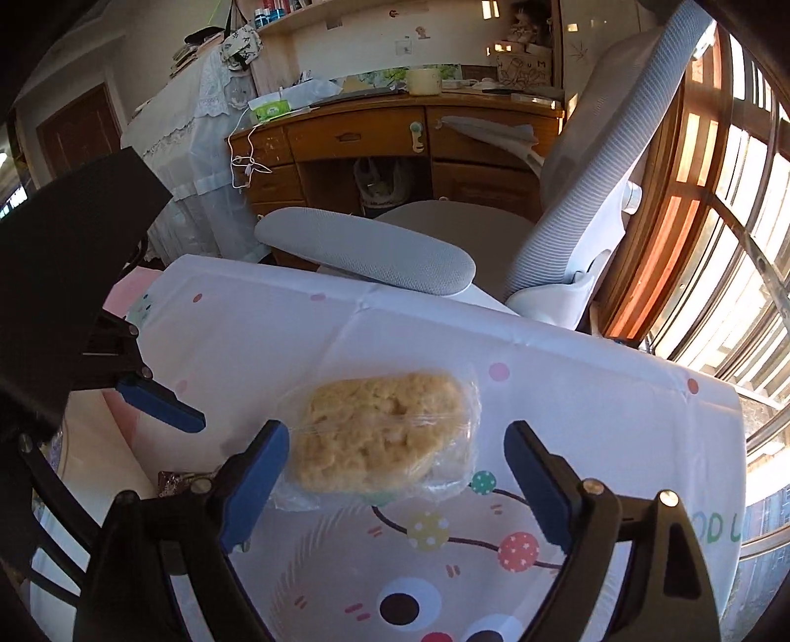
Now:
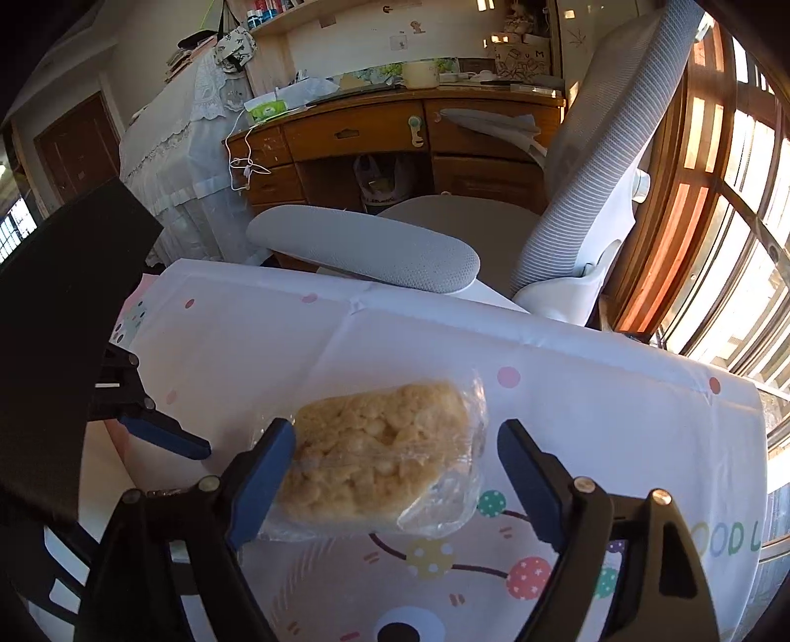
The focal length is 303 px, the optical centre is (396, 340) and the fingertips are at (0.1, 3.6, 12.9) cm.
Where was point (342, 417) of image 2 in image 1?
[358, 395]
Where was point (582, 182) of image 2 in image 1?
[576, 193]
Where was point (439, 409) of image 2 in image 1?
[441, 394]
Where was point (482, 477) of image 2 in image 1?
[475, 458]
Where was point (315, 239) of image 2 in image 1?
[321, 241]
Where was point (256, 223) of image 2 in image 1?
[264, 224]
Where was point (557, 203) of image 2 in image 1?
[551, 212]
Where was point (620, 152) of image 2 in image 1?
[613, 165]
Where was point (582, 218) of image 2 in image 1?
[574, 227]
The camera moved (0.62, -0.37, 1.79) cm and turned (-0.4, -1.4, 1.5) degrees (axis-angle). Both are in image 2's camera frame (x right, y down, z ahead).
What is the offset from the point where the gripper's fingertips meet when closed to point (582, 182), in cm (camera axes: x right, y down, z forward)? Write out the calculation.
Match in image 1: (576, 193)
Lens distortion: too large to triangulate
Estimated depth ≈ 16.7 cm
Right of the camera ≈ 13.6 cm
Down from the camera ≈ -11.5 cm
Offset = (right, down, depth) − fingertips = (13.6, -11.5, 16.7) − (0.1, 3.6, 12.9) = (13.5, -15.1, 3.8) cm
Between the fingers? no
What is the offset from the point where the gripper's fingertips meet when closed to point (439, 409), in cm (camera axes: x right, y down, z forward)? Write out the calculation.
Match in image 1: (441, 394)
Lens distortion: small
Without the rotation = (441, 394) rotated by (0.4, 1.4, -1.5) degrees = (450, 391)
Disparity in y = 391 − 409 = -18 px
Pixels from centre = 391 − 340 = 51 px
Depth = (focal length × move down − pixels from centre × move ahead) ÷ disparity = (303 × (-0.37) − 51 × 1.79) ÷ (-18) = (-112.11 − 91.29) ÷ (-18) = -203.4 ÷ (-18) = 11.3 cm
Right of the camera = (x − centre x) × depth ÷ focal length = (439 − 396) × 11.3 ÷ 303 = 1.6 cm
Down from the camera = (y − centre y) × depth ÷ focal length = (409 − 340) × 11.3 ÷ 303 = 2.6 cm
Offset = (right, down, depth) − fingertips = (1.6, 2.6, 11.3) − (0.1, 3.6, 12.9) = (1.5, -1.0, -1.6) cm
Between the fingers? maybe
